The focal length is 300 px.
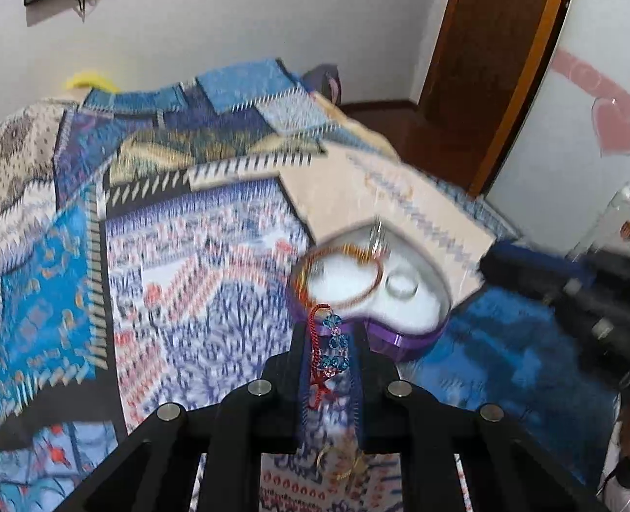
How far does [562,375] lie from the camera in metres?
0.155

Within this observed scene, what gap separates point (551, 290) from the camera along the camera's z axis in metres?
0.100

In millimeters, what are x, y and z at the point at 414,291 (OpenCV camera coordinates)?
(66, 24, 189)

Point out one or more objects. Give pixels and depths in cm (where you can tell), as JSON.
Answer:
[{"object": "purple heart-shaped jewelry box", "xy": [404, 343], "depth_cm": 15.9}, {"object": "wooden door", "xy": [491, 53], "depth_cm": 126.1}, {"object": "silver ring", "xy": [401, 285]}, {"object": "beaded orange bangle", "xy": [374, 282]}]

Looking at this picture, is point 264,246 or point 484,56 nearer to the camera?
point 264,246

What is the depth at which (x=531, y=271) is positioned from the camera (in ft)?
0.357

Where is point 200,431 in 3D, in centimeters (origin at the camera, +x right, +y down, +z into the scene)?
(-3.1, 4.6, 6.5)

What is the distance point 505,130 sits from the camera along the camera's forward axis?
92.2cm

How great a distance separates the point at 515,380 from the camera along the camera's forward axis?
158 millimetres

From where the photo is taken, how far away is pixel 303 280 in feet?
0.605

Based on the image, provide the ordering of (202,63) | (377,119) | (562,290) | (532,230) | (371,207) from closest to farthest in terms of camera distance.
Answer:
(562,290), (371,207), (532,230), (202,63), (377,119)

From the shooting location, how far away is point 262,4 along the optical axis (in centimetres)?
100.6

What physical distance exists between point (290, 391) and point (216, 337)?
0.115 metres

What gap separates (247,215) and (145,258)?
95mm

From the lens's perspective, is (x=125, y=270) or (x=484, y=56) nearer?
(x=125, y=270)

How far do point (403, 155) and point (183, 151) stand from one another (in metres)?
1.547

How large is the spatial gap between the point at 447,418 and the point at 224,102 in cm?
67.7

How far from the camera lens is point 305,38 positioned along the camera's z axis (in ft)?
4.128
